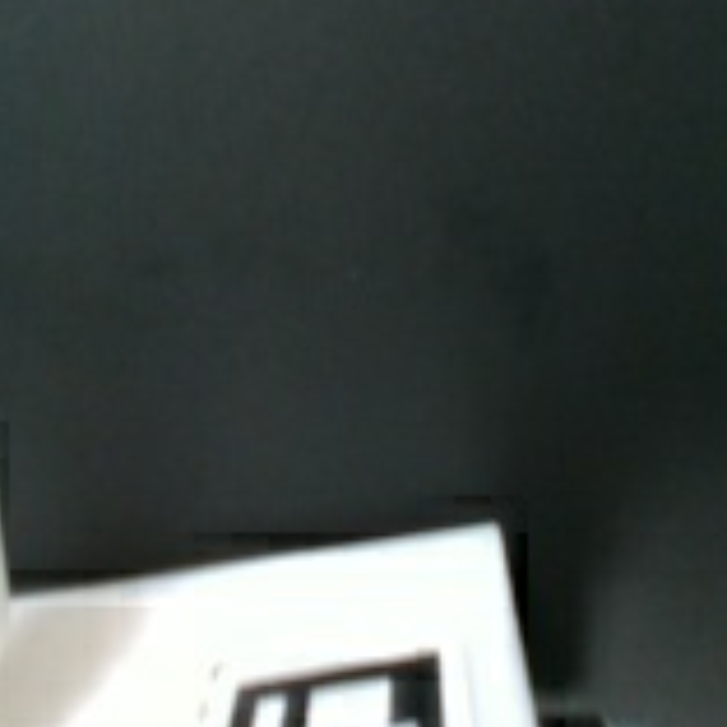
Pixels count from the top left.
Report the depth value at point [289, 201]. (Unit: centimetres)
About 8.7 cm.
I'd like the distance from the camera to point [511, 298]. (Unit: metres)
About 0.087 m.
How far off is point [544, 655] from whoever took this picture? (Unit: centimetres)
About 9.3 cm.
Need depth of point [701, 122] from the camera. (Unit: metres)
About 0.083 m.
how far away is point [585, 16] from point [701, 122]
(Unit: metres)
About 0.015 m.
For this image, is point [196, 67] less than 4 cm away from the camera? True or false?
False.
